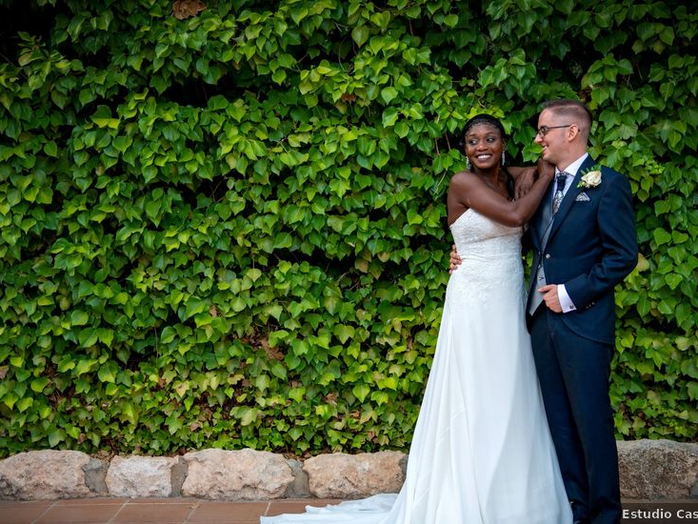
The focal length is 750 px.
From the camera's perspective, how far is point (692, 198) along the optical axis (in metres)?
4.54

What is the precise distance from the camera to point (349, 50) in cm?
469

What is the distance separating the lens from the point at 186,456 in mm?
4613

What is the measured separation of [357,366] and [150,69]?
2.23 meters

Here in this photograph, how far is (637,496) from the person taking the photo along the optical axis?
14.6 ft

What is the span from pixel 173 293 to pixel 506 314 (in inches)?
80.6

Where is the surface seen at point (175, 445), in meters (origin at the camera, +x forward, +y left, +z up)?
(4.82, 1.12, -1.19)

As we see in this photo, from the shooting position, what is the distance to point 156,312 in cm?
468

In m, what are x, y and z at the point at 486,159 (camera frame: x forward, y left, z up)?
(3.85, -0.70, 0.52)

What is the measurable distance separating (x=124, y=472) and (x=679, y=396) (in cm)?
344

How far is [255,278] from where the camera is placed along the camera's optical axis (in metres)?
4.63

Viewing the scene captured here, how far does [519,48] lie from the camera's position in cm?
454

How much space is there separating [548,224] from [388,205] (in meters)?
1.17

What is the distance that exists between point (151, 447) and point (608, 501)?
2.76m

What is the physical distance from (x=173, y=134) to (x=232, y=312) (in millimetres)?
1146

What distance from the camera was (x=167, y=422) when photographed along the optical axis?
4733 millimetres

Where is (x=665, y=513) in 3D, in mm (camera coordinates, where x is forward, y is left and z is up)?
(4234, -1758, -1402)

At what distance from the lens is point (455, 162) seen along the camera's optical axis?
4505mm
